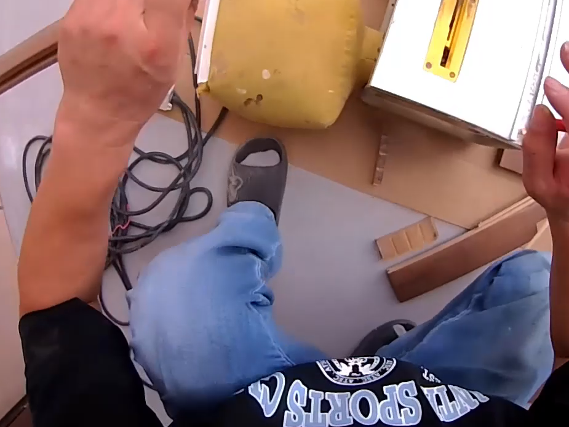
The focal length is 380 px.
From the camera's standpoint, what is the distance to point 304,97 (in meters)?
0.498

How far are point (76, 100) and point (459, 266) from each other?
77.8cm

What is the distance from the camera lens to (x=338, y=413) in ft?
0.930

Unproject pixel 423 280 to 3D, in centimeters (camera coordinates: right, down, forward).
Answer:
(29.2, 14.9, 77.0)

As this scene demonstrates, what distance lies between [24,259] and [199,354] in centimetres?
18.2

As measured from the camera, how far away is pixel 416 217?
0.743 meters

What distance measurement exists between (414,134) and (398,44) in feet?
1.023

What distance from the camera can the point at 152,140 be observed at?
0.759 m

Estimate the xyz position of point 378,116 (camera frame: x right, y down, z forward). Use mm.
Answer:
(179, -184, 699)

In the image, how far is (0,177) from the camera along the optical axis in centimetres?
85.1

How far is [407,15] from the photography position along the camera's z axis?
415 millimetres

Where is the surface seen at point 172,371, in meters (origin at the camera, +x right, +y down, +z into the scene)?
(-0.090, 0.127, 0.277)

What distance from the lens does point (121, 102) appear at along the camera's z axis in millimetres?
219

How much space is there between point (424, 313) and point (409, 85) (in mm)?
549

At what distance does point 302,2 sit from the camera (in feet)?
1.430

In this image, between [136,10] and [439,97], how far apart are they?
383 millimetres

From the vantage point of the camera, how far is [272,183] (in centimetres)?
72.2
